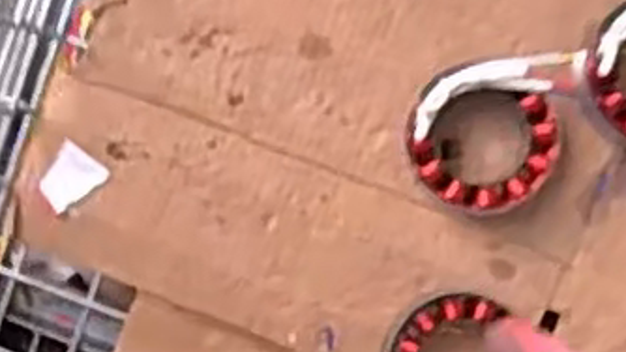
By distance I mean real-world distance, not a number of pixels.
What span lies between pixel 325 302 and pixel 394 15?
178 mm

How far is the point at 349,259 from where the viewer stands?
75.0 centimetres

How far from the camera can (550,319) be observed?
74.6cm

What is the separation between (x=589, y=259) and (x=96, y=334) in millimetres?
303

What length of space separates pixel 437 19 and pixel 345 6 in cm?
5.5

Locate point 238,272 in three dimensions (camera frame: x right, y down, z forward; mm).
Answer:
(-45, 58, 745)

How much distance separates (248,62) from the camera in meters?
0.742

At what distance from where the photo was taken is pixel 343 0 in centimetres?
73.9

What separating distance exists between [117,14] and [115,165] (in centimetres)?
9.3

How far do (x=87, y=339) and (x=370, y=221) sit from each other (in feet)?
0.624

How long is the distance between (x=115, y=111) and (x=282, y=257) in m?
0.135

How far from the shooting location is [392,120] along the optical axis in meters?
0.744

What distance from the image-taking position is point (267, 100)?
74.3 cm

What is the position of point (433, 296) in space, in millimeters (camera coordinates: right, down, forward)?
(72, 72, 743)

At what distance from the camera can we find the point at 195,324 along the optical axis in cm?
74.3

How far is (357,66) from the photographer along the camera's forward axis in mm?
741

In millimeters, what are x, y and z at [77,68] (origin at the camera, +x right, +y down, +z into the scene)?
(-144, -66, 744)

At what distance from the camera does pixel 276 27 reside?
0.743m
